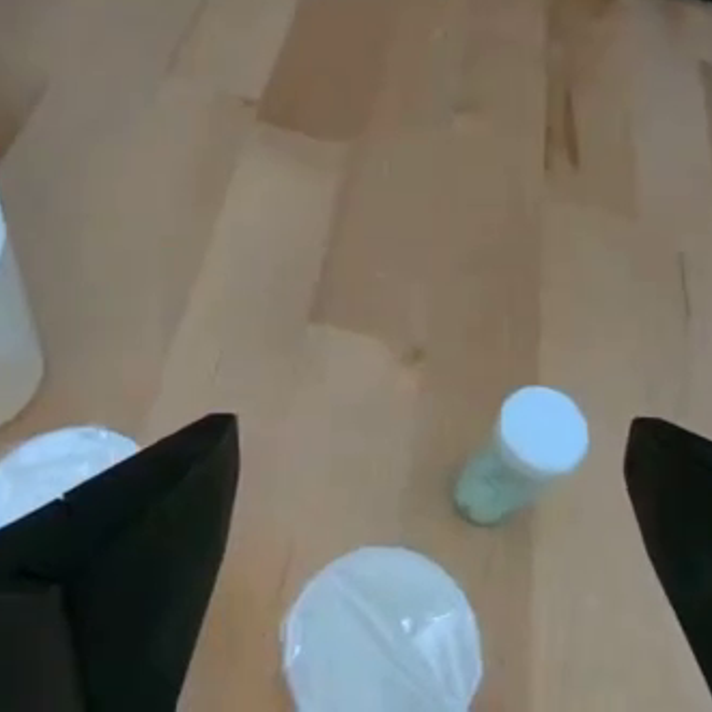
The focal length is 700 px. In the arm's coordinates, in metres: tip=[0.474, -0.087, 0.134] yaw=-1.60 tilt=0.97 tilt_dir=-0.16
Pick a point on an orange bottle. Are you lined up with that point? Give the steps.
Orange bottle: at (379, 631)
Spot straight below the gripper: (359, 573)
Offset right in the picture ≈ 0.004 m
Offset up in the picture ≈ -0.012 m
Picture right, in the arm's axes = (cos(yaw), sin(yaw)) = (cos(-1.60), sin(-1.60)) = (-0.029, -1.000)
Picture up, in the arm's axes = (-sin(yaw), cos(yaw)) = (1.000, -0.029)
Move = offset right × picture right + offset up × picture up = 0.004 × (-0.029, -1.000) + (-0.012) × (1.000, -0.029) = (-0.012, -0.004) m
New position = tip + move = (0.474, -0.087) + (-0.012, -0.004) = (0.462, -0.091) m
Length of the move = √((-0.012)² + (-0.004)²) = 0.013 m
Lined up (within 0.02 m)? 0.013 < 0.02, so yes
